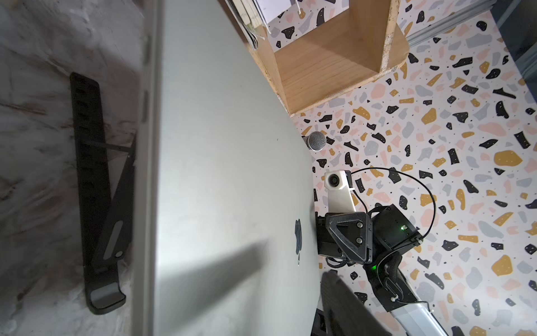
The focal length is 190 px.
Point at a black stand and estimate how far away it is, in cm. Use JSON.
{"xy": [93, 188], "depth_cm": 22.6}
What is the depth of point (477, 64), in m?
0.649
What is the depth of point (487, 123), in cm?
62.8
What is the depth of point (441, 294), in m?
0.595
